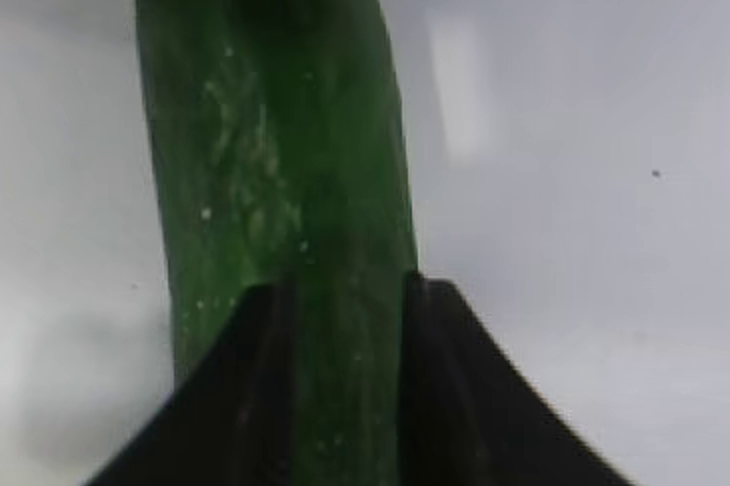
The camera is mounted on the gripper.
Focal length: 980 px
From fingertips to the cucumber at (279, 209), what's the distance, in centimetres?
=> 2 centimetres
